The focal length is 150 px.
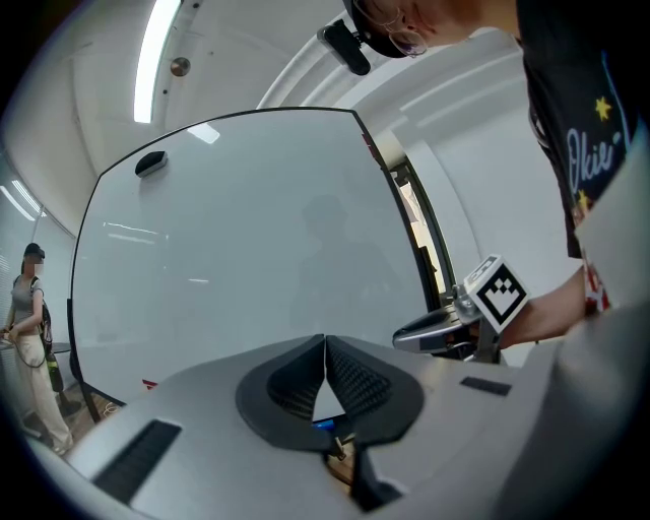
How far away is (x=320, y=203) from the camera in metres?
0.325

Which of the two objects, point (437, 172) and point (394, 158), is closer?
point (437, 172)

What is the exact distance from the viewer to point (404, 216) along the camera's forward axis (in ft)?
1.171

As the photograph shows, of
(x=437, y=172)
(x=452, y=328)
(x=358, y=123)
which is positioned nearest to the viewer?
(x=452, y=328)

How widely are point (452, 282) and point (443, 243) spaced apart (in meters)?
0.219

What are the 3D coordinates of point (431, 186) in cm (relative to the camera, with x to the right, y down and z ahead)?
(43.7, -29.9, 51.9)

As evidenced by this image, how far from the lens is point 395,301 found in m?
0.303

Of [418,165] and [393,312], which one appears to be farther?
[418,165]

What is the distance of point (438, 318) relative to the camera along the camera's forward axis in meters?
0.199

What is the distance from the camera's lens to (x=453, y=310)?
0.186 metres

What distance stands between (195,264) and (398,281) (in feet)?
1.304

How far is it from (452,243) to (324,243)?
507 mm

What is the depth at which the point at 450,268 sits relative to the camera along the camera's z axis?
67.7 centimetres

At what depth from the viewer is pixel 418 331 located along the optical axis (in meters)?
0.183

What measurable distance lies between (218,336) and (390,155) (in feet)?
3.658

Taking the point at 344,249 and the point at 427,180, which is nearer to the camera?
the point at 344,249

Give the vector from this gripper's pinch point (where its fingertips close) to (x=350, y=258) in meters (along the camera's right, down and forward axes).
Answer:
(0.046, -0.055, 0.198)

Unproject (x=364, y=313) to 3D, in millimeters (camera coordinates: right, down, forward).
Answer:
(78, 107, 287)

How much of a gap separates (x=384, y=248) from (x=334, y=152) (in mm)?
295

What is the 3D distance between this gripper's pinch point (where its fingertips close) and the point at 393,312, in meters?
0.239

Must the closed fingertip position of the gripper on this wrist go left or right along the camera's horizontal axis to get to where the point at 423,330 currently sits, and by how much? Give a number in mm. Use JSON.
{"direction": "right", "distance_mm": 128}

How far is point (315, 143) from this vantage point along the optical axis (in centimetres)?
37.4

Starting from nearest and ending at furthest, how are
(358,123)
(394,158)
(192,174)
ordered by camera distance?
(192,174)
(358,123)
(394,158)

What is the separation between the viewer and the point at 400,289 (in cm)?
31.0

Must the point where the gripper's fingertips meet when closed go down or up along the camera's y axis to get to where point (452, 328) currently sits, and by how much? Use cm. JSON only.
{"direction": "down", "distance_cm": 3.3}

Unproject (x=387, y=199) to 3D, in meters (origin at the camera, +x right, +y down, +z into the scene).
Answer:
(0.161, -0.153, 0.361)

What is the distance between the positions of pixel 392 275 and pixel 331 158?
0.335 metres
